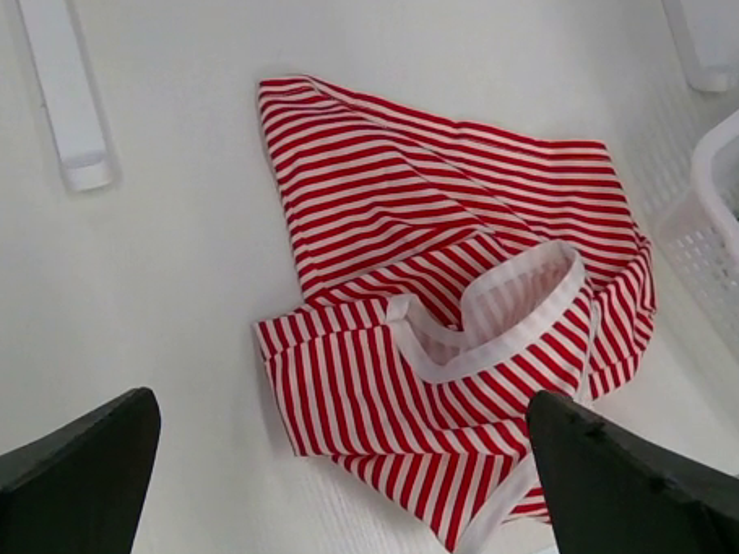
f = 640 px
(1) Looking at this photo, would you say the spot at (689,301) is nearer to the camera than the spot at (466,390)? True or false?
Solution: False.
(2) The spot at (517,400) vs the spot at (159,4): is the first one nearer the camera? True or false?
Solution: True.
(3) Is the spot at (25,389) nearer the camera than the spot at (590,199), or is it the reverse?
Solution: The spot at (25,389).
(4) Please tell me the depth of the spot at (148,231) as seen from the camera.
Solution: 41.7 cm.
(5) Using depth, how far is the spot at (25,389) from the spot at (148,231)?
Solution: 12.4 cm.
